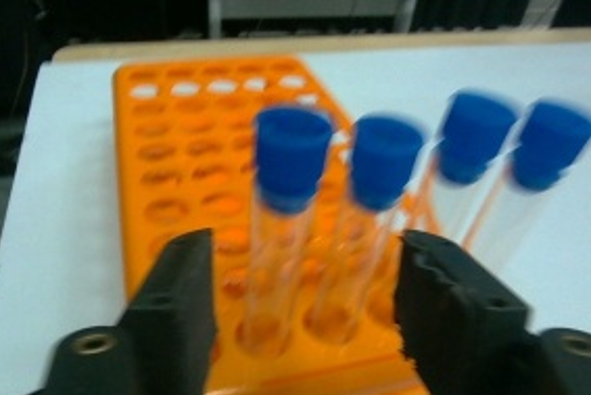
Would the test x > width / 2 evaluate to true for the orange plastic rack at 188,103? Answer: no
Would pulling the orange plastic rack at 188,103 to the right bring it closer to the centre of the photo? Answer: yes
